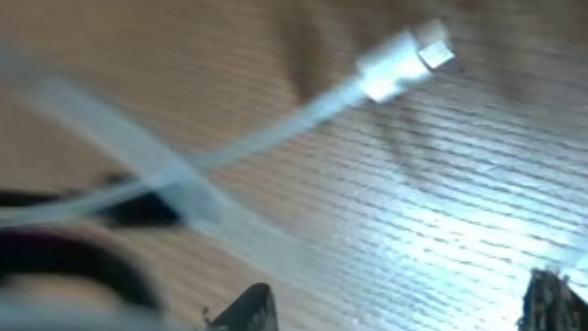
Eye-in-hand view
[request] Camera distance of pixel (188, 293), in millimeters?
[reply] It's 265 mm away.
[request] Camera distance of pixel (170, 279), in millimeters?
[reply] It's 269 mm away.
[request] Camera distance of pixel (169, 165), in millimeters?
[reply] It's 247 mm away.
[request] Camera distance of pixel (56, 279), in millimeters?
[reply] It's 321 mm away.
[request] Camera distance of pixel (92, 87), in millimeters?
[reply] It's 259 mm away.
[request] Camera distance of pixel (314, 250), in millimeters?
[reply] It's 216 mm away.
